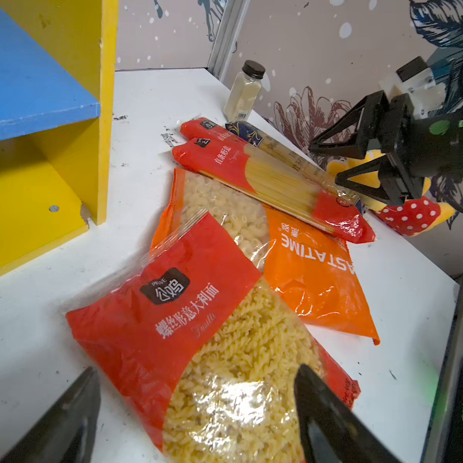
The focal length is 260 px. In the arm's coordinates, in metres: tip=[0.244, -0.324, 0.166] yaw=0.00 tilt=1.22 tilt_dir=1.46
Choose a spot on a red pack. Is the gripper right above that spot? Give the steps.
Red pack: at (198, 343)
Where the gripper would land: (147, 421)
Error right in the picture ≈ 0.034 m
Error up in the picture ≈ 0.049 m
Picture right, in the arm's axes = (cos(yaw), sin(yaw)) = (cos(0.00), sin(0.00)) = (1.000, 0.000)
Picture up, in the arm's axes = (-sin(yaw), cos(yaw)) = (0.000, 1.000)
Move = error right × picture right + error up × picture up = 0.034 × (1.000, 0.000) + 0.049 × (0.000, 1.000) = (0.034, 0.049) m
New position = tip + move = (0.244, -0.324) + (0.034, 0.049) = (0.278, -0.275) m
Distance to move = √(0.034² + 0.049²) = 0.060 m
Lined up (within 0.02 m)? 0.060 ≥ 0.02, so no
